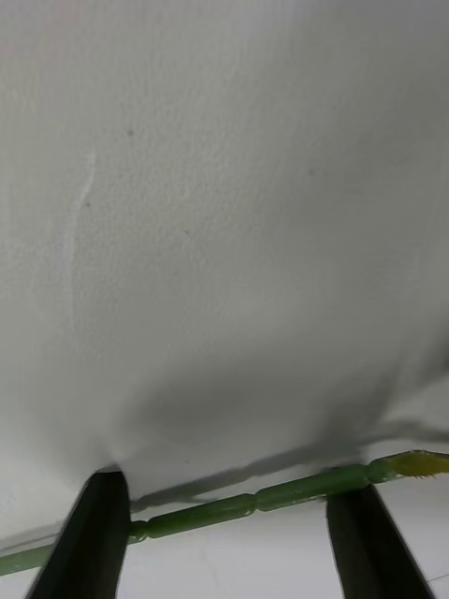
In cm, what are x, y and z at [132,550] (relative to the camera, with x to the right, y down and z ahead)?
(-3.0, 8.7, 12.6)

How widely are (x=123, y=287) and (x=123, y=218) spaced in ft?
0.04

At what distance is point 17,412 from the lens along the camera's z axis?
0.08 m

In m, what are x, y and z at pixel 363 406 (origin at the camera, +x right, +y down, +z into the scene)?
(0.031, 0.023, 0.080)

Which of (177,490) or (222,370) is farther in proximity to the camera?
(177,490)

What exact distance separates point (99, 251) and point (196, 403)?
1.53 inches

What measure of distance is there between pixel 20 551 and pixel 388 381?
0.13 m

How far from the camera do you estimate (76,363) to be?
0.240ft

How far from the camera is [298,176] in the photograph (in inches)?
2.02

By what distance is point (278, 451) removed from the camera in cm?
8.9

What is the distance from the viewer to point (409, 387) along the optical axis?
0.08 metres

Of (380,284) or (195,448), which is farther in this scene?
(195,448)

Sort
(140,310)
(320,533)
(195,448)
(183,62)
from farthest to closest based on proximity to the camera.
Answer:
(320,533) → (195,448) → (140,310) → (183,62)

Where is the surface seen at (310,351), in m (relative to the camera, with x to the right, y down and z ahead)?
(0.017, 0.010, 0.070)

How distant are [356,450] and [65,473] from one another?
73 mm

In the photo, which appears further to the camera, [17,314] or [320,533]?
[320,533]

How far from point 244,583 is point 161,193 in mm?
159

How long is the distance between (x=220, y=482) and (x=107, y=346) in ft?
0.17

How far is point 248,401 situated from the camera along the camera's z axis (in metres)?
0.08

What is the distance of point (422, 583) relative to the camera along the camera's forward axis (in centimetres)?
6.7

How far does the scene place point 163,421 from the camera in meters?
0.08

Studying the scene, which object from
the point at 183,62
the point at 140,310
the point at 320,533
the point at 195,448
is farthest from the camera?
the point at 320,533

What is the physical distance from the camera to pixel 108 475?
98 mm
